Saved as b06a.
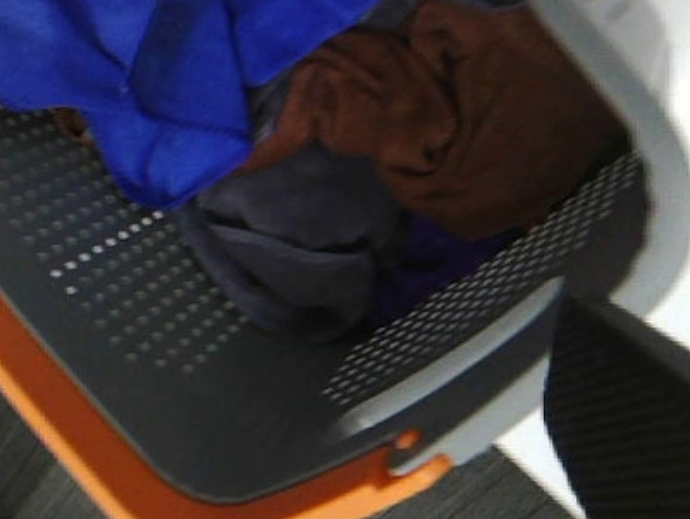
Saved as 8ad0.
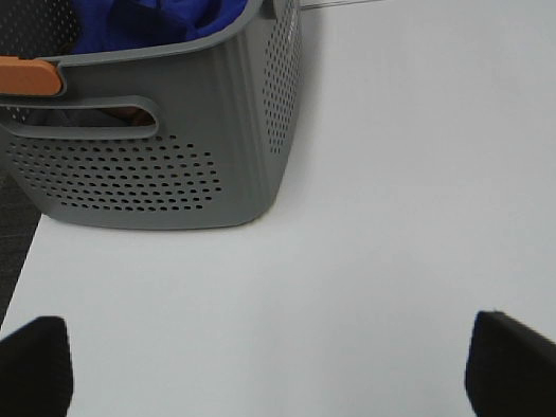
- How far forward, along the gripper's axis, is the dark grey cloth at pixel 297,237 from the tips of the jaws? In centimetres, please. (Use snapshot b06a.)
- Approximately 26.0 centimetres.
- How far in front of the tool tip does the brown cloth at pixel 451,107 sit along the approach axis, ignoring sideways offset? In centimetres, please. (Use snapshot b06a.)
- Approximately 25.3 centimetres.
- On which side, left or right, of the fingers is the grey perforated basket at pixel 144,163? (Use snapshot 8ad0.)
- Left.
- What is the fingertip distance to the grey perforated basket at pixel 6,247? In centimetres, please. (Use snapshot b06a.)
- Approximately 28.3 centimetres.
